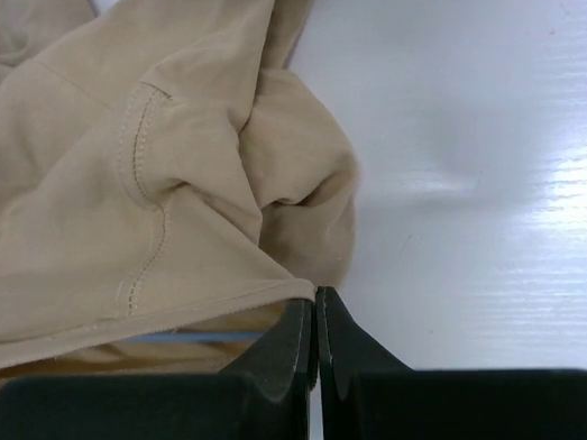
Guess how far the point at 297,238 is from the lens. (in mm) 208
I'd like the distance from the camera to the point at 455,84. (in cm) 20.2
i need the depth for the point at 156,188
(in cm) 17.9
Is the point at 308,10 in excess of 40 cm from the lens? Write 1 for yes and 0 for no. 0
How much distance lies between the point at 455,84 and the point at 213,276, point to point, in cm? 13.9
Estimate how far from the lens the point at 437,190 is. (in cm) 20.4
